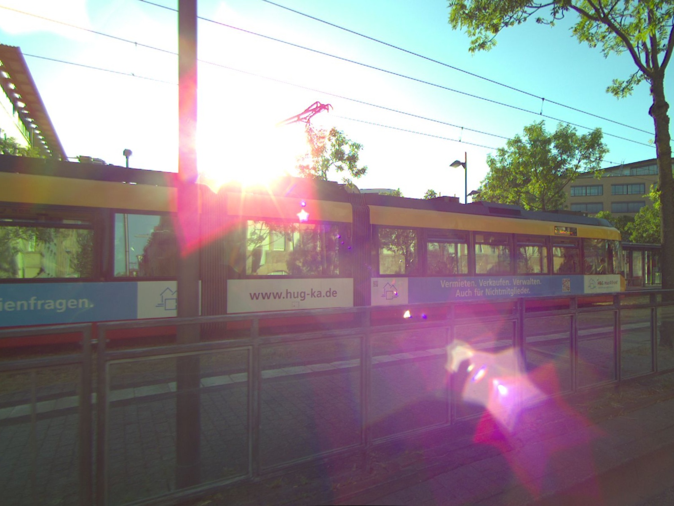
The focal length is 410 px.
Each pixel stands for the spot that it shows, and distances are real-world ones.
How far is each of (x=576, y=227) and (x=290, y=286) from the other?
35.9ft

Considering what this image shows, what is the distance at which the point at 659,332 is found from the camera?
5.64 m

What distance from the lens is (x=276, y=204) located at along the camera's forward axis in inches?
357

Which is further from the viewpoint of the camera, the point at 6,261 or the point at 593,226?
the point at 593,226

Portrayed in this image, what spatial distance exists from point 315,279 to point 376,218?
89.0 inches

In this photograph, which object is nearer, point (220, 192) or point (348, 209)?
point (220, 192)

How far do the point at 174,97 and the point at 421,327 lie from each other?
26.2 ft

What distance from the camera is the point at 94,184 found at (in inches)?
297

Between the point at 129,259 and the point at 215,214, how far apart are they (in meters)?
1.76

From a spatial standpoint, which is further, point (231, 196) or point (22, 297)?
point (231, 196)

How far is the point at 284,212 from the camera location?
9080mm

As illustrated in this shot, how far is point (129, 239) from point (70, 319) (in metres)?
1.59

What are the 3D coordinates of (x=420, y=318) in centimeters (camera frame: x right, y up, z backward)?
(224, -168, -1091)

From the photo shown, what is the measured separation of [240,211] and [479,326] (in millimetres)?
5870

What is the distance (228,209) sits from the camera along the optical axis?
8641 mm

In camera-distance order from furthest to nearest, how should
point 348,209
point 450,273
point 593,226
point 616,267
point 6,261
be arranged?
point 616,267, point 593,226, point 450,273, point 348,209, point 6,261

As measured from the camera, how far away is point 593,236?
54.8 feet

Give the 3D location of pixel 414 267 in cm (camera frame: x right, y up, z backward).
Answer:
(216, -39, -1132)

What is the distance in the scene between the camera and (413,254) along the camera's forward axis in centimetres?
1308

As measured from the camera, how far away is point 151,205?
7.85m

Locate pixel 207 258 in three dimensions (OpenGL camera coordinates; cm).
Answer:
(-252, -10, -829)

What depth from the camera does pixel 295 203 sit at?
30.5 ft

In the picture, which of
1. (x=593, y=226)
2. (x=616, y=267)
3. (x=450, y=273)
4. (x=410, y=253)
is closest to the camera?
(x=450, y=273)
